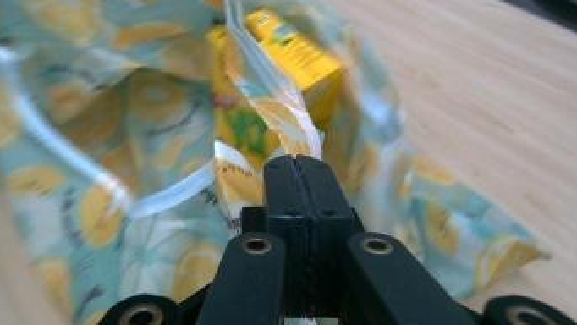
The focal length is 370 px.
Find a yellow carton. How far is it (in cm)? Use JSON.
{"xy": [303, 60], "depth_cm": 17.7}
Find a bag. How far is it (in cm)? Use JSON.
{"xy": [82, 65], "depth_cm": 23.2}
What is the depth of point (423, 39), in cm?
36.9
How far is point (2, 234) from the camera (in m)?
0.24
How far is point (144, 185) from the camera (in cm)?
25.1
